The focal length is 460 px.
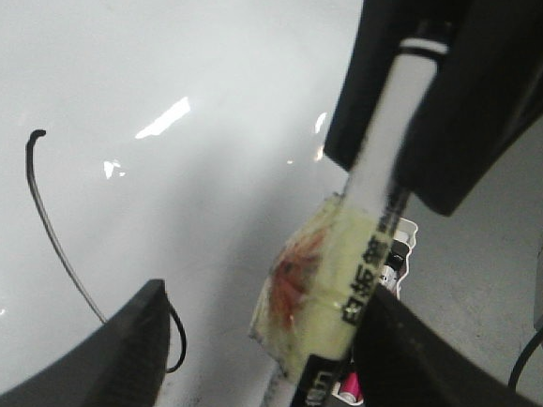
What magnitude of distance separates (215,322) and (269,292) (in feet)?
0.373

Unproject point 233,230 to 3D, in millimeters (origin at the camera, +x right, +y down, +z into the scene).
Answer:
(-20, 14, 251)

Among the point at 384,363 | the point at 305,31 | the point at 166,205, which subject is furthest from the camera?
the point at 305,31

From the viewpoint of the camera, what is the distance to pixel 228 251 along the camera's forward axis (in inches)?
9.65

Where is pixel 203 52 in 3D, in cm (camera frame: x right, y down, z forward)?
(-4.0, -8.7, 26.5)

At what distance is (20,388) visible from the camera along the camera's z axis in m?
0.068

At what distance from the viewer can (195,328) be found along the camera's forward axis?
0.727 feet

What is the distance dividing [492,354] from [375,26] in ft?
4.377

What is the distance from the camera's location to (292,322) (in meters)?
0.113

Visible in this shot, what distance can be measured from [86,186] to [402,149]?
0.145 meters

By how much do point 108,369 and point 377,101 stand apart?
8.0 centimetres

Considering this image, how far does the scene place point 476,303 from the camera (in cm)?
131.6

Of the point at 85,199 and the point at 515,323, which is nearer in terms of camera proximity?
the point at 85,199

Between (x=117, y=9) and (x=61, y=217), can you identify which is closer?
(x=61, y=217)

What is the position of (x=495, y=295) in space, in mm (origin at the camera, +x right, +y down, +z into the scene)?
(636, 261, 1349)

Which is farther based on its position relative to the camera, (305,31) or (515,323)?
(515,323)

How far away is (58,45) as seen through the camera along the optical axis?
0.205 meters

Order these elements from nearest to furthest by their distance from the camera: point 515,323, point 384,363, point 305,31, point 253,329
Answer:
point 384,363 < point 253,329 < point 305,31 < point 515,323

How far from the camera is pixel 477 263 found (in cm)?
140.1

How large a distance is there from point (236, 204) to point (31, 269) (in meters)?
0.109

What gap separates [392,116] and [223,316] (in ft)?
0.516

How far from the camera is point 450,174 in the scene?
0.109 m

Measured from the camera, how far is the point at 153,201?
8.66 inches
